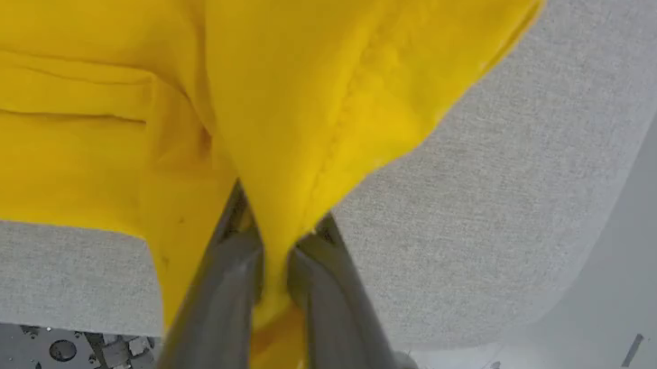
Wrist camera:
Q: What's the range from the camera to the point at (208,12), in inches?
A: about 5.1 inches
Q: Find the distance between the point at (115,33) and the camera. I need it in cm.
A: about 13.9 centimetres
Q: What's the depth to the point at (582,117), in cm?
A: about 25.4 centimetres
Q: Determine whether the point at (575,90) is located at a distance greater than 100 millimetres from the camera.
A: yes
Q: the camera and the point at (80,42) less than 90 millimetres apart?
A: no
